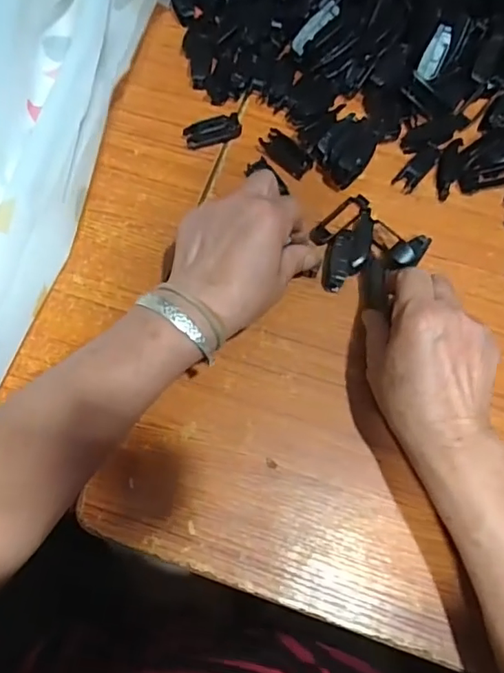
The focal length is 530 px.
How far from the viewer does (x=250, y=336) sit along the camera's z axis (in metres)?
0.42

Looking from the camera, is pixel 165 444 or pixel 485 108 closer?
pixel 165 444

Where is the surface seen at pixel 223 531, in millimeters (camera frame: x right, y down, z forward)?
(-20, 135, 366)

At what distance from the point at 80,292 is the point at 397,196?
276mm

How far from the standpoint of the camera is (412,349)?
13.15 inches

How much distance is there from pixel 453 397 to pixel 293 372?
0.12 m

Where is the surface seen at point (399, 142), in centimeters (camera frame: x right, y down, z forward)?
(12.7, -16.7, 47.5)

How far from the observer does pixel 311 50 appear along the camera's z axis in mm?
453

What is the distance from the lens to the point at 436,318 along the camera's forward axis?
0.34m

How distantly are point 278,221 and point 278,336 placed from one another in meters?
0.10

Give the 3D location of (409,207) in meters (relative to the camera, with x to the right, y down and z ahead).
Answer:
(0.132, -0.108, 0.461)

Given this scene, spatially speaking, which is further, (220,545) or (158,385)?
(220,545)

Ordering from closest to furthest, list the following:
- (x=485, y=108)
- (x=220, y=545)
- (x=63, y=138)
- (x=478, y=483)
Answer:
1. (x=478, y=483)
2. (x=220, y=545)
3. (x=63, y=138)
4. (x=485, y=108)

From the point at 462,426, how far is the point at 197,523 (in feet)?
0.61

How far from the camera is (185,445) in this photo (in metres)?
0.38

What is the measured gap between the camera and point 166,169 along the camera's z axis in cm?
46.4

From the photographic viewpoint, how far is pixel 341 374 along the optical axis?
1.335 feet

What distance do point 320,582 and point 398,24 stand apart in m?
0.45

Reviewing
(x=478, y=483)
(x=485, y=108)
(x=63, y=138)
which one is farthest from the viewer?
(x=485, y=108)

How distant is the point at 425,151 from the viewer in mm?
457

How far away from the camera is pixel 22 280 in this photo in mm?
393

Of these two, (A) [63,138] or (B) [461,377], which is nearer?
(B) [461,377]

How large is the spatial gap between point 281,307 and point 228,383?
0.07 m
